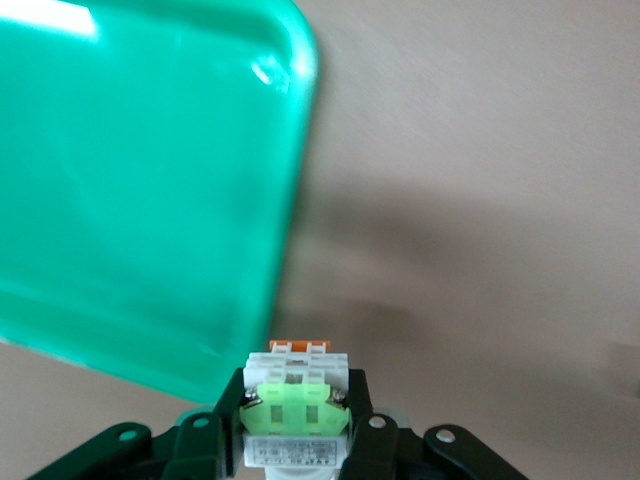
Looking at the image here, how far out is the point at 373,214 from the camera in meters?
0.24

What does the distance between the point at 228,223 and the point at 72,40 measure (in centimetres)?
15.6

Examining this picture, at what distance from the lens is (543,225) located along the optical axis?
22.8 centimetres

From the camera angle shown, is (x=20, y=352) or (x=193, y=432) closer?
(x=193, y=432)

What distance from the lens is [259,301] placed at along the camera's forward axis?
0.25 m

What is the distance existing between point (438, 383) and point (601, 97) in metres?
0.20

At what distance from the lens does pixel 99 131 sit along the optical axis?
26.4cm

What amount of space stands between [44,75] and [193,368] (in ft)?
0.74

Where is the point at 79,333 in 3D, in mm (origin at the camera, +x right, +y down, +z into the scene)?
(-178, 65, 281)

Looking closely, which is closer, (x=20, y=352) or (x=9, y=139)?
(x=9, y=139)

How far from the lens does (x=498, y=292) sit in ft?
0.80

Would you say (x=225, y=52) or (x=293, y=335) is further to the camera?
(x=293, y=335)

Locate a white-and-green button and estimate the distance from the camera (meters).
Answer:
(295, 400), 0.127 meters

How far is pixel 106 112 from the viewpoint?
0.26m

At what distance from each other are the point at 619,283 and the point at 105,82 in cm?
34.7

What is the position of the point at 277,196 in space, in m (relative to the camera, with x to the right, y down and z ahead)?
(-0.027, -0.028, 0.226)

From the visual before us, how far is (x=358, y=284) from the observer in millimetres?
258

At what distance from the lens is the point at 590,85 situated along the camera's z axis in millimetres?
206
